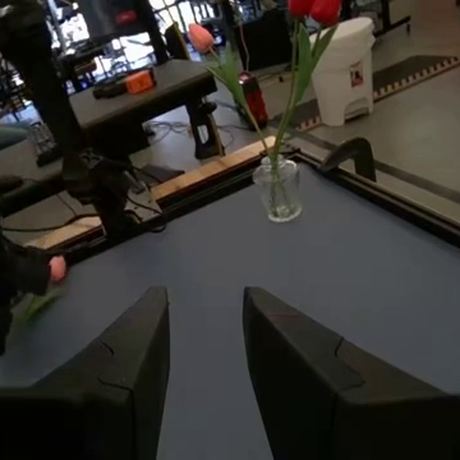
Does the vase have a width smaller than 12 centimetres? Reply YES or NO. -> YES
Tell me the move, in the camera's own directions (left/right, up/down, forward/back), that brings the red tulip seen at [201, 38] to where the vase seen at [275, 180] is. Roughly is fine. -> 11 centimetres right, 22 centimetres down, 1 centimetre back
